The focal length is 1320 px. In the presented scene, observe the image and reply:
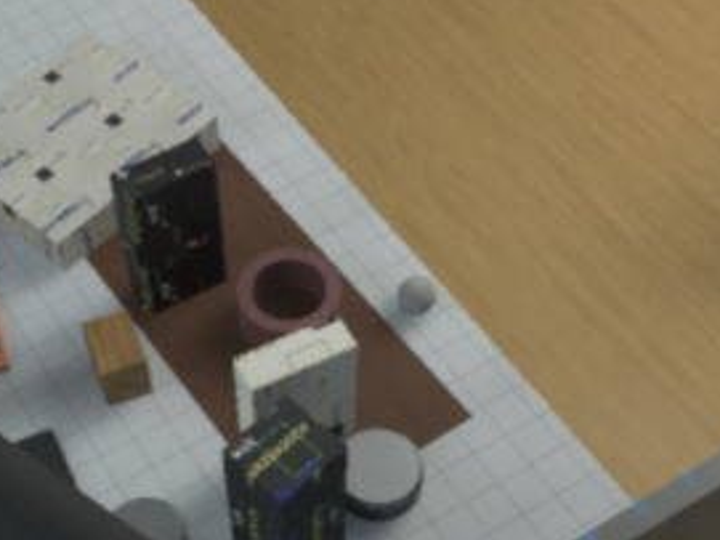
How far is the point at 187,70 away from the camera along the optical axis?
5.143 ft

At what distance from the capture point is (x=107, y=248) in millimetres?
1403

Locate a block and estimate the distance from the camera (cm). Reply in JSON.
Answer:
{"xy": [118, 357], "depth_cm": 124.7}

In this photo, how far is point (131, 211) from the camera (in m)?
1.215

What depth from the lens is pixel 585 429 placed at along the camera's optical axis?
2.167m

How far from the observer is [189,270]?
4.360 feet

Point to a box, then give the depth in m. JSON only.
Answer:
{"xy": [301, 376], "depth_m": 1.125}

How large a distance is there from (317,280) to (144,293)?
6.91 inches

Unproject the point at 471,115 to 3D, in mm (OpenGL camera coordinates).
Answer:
(207, 290, -2583)

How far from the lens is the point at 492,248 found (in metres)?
2.389

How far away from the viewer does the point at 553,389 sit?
2.212 meters

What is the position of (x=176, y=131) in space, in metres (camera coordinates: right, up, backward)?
(-0.200, 0.151, -1.438)

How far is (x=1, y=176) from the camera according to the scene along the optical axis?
1.395 metres
